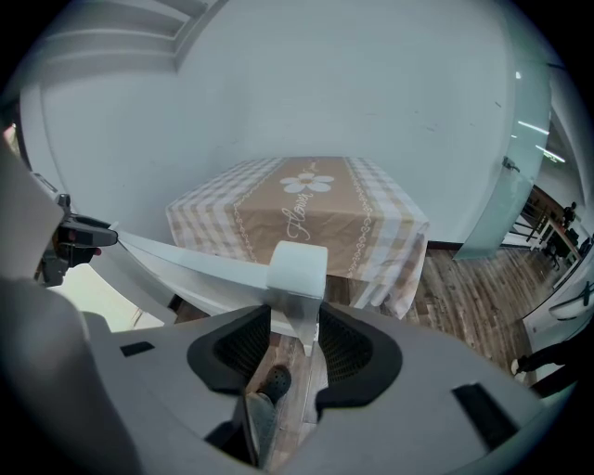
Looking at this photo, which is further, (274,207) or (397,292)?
(397,292)

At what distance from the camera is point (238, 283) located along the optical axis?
101 millimetres

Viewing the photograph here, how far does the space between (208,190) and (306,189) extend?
0.37 meters

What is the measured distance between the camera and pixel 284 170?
55.2cm

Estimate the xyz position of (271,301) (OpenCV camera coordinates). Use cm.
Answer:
(-1.9, 5.2, 10.3)

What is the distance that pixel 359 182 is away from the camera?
0.41 meters

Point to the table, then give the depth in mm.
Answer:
(298,210), 304 mm

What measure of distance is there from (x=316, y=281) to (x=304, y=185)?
36.7 cm

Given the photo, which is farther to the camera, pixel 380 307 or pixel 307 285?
pixel 380 307

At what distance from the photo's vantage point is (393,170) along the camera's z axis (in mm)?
739

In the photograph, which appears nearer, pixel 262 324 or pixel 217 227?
pixel 262 324

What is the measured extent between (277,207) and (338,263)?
22.4cm

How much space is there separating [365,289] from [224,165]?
3.885ft

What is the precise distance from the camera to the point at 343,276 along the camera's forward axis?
0.41m

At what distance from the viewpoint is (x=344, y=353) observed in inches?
2.78

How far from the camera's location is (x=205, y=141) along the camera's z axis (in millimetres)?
827

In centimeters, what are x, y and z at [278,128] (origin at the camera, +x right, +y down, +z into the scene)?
(-10.5, -64.9, 72.8)

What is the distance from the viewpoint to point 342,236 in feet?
1.04
